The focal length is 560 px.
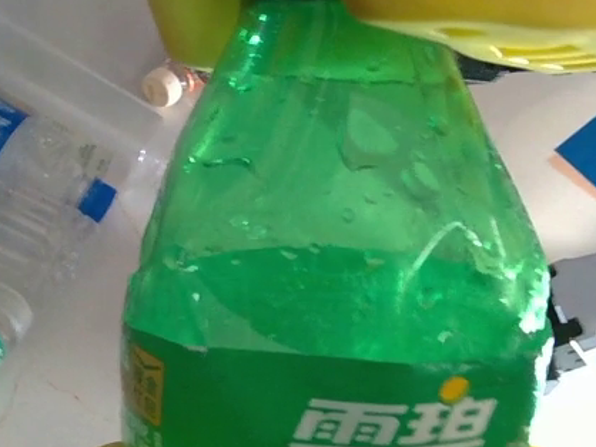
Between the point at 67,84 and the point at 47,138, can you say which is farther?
the point at 67,84

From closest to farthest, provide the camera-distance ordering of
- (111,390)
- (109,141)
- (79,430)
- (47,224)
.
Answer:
(79,430), (111,390), (47,224), (109,141)

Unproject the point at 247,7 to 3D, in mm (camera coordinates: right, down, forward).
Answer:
(-6, -26, 70)

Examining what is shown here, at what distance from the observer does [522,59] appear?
78mm

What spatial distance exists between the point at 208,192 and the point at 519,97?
0.664m

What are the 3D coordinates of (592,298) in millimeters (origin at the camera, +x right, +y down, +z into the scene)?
(206, 52, 385)

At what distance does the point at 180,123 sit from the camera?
523 mm

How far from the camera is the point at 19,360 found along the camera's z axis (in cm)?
32.5

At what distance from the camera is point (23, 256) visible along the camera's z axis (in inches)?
14.06

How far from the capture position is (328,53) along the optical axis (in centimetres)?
6.2

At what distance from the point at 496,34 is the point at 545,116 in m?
0.658

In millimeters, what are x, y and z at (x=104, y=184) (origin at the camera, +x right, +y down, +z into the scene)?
(-134, -27, 392)

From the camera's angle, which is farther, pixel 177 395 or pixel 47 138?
pixel 47 138

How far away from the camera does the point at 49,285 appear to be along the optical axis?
1.190ft

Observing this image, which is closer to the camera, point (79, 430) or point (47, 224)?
point (79, 430)

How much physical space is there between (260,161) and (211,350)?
0.067 feet

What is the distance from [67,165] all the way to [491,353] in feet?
1.231

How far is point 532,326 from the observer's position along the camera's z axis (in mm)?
60

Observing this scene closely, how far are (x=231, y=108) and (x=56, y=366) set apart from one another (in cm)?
32.0

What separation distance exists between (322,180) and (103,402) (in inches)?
12.82

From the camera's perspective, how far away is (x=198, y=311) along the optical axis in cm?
5.6

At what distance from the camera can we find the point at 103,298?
0.379 meters

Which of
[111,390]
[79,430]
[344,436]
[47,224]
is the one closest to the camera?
[344,436]
